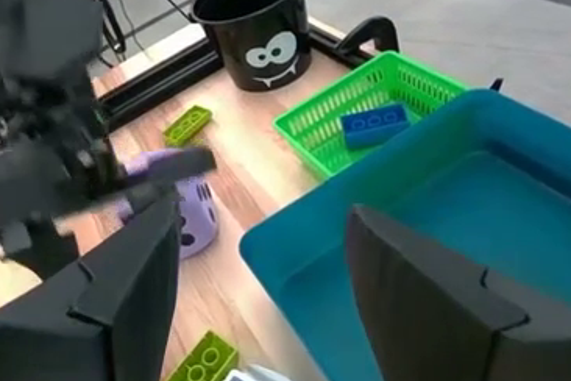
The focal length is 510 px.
Operator: Would moving right or moving left take the gripper away from the blue brick at (373, 125)?
A) left B) right
Robot: A)
Operator: Which sideways move, left or right, gets the gripper away from the green brick at (209, 361)?
A) left B) right
Robot: B)
Operator: The blue brick at (373, 125) is the goal: which vertical direction on screen gets the green brick at (209, 361) there?
A) up B) down
Robot: A)
Operator: Does pushing the gripper 5 inches ahead make its fingertips undershoot the green brick at (209, 361)?
A) Yes B) No
Robot: A)
Operator: Suppose the gripper extends 8 inches forward. Do the fingertips end up short of the point level with the blue brick at (373, 125)?
A) No B) Yes
Robot: B)
